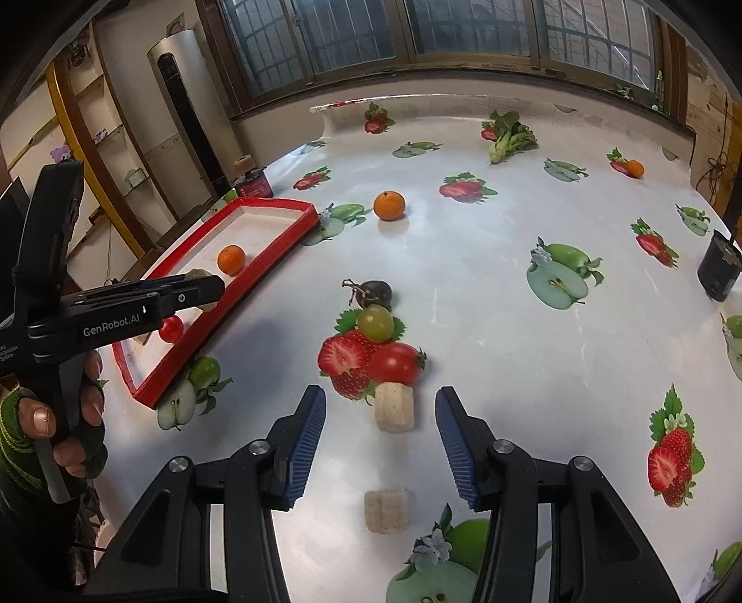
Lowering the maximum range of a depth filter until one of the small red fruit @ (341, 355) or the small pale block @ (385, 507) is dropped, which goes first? The small red fruit
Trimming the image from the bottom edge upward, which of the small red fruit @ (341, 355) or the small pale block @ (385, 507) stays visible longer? The small red fruit
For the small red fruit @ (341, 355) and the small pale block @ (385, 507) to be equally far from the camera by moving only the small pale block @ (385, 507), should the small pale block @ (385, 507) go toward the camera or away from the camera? Away from the camera
